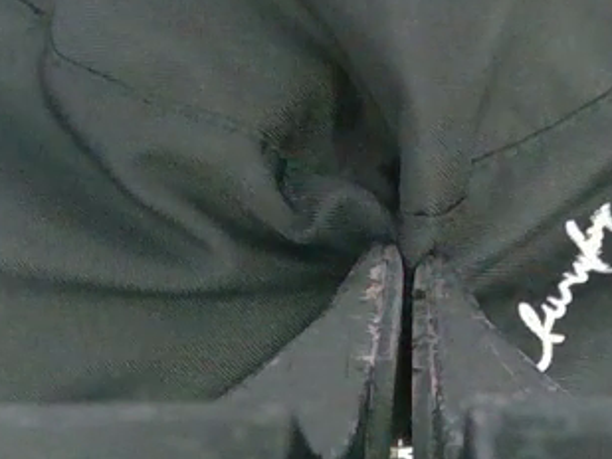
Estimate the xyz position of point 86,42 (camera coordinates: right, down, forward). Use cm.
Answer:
(-3.9, -3.4, 15.9)

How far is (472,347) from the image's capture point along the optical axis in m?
0.10

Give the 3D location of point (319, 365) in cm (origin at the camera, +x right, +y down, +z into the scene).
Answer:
(0.2, 1.4, 9.4)

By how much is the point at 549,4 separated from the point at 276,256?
0.234 feet

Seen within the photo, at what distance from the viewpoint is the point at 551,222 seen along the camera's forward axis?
15.8cm

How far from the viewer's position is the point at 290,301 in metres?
0.16

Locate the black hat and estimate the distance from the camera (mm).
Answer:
(167, 143), 153 mm

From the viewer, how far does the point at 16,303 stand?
0.525 ft

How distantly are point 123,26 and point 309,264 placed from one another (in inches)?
2.17

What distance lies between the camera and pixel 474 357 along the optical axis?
94 millimetres

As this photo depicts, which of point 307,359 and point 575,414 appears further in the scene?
point 307,359

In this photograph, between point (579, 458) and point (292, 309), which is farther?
point (292, 309)

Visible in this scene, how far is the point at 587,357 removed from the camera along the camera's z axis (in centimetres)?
15.6

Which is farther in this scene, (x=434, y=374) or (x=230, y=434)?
(x=434, y=374)

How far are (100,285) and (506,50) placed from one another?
0.280ft

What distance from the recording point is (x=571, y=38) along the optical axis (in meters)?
0.16

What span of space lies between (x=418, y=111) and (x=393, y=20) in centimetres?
1.7

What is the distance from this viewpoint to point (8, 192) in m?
0.16
